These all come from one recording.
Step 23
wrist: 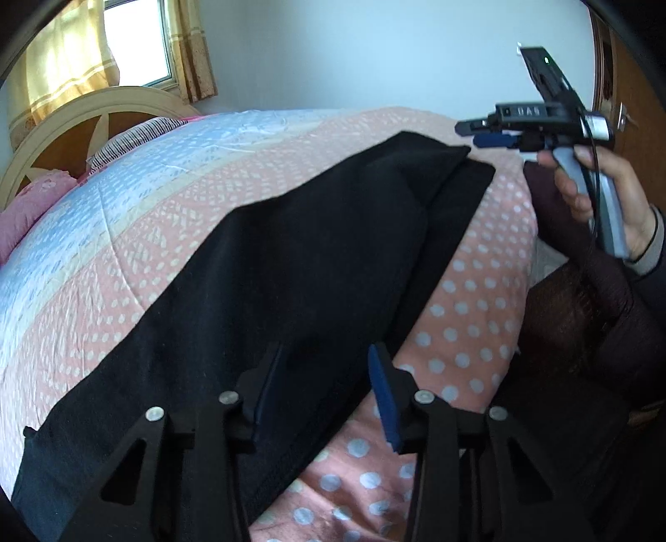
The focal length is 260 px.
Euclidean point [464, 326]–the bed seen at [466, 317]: 0.8cm
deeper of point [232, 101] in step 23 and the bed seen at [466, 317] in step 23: Point [232, 101] in step 23
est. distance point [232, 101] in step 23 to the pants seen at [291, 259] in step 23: 217.3cm
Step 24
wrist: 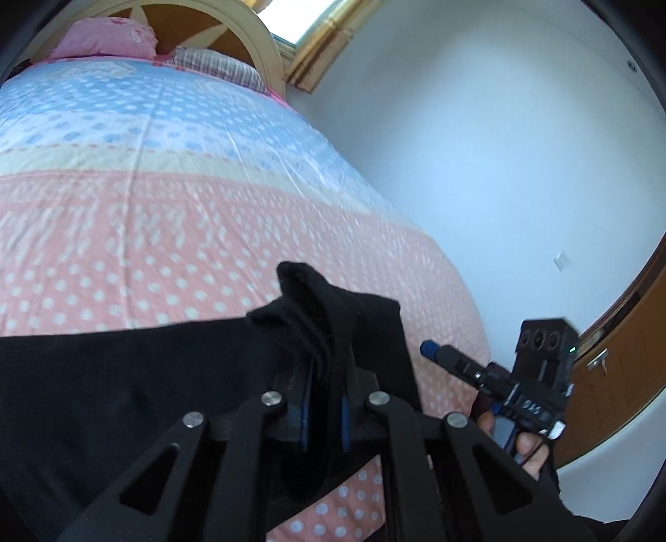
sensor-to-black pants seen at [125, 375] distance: 11.5cm
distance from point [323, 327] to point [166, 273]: 16.5cm
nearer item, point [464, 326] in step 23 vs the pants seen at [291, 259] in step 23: Point [464, 326] in step 23
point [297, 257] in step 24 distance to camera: 29.6cm
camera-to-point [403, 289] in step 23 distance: 16.4cm
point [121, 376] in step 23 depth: 12.5cm
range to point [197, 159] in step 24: 32.5cm
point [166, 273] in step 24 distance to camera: 18.7cm
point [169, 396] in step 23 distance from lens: 11.9cm
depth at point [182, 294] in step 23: 17.0cm
